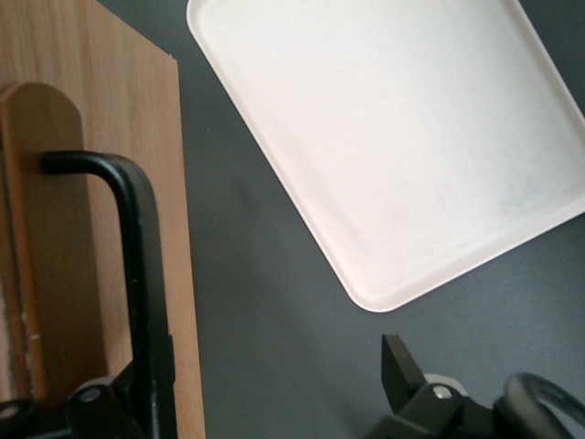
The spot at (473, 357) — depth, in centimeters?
Its depth is about 37.0 cm.
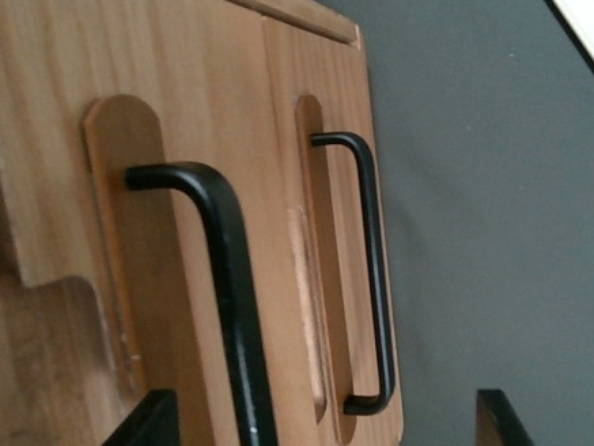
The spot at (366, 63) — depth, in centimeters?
Its depth is about 40.3 cm.
